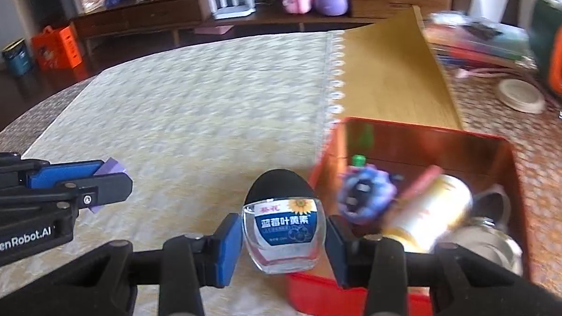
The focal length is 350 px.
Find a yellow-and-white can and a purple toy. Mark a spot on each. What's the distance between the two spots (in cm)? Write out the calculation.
Yellow-and-white can: pixel (430, 212), depth ≈ 24.5 cm
Purple toy: pixel (364, 196), depth ≈ 27.3 cm
Difference in the image plane ≈ 4.7 cm
Depth difference = 27.3 − 24.5 = 2.8 cm
Distance = √(difference in the image plane² + depth difference²) = √(4.7² + 2.8²) = 5.5 cm
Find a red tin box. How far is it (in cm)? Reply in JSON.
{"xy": [517, 197], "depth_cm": 24.2}
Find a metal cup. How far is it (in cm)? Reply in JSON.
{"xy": [485, 238], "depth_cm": 20.9}
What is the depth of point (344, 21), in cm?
163.0
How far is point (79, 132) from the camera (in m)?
0.514
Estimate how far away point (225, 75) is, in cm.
58.8
